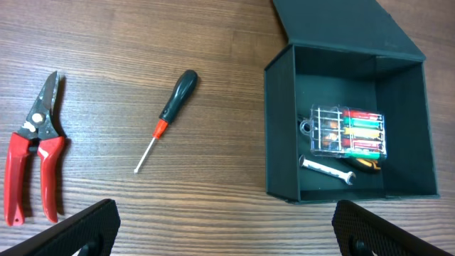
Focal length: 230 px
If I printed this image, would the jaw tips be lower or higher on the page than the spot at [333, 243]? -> In the image, the jaw tips appear higher than the spot at [333, 243].
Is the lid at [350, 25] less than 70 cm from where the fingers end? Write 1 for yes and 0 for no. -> 1
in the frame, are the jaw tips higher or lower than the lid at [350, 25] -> The jaw tips are lower in the frame.
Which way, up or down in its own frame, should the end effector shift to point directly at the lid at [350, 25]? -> Move the gripper up.
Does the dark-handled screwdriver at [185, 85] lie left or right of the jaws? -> For the dark-handled screwdriver at [185, 85], it's left.
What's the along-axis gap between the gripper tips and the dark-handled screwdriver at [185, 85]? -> 21.5 cm more.
